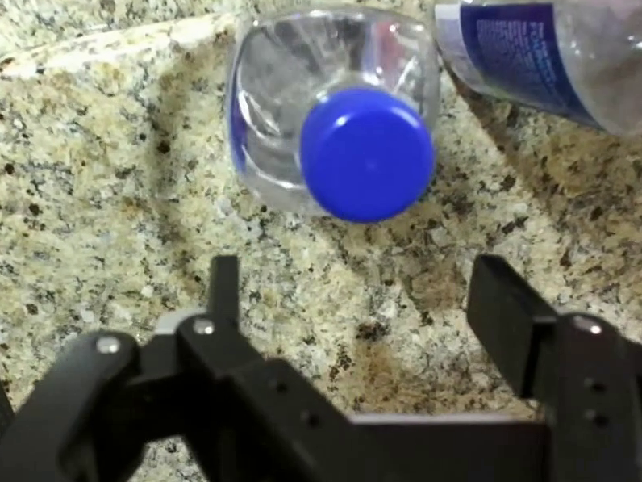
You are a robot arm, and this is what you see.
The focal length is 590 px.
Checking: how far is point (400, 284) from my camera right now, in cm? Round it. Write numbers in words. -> thirty-six centimetres
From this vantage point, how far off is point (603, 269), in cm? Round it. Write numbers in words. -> thirty-seven centimetres
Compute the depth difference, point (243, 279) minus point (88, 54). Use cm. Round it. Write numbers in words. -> six centimetres
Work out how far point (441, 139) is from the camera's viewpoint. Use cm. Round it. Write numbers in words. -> thirty-three centimetres
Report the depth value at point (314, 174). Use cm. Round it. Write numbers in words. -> thirteen centimetres
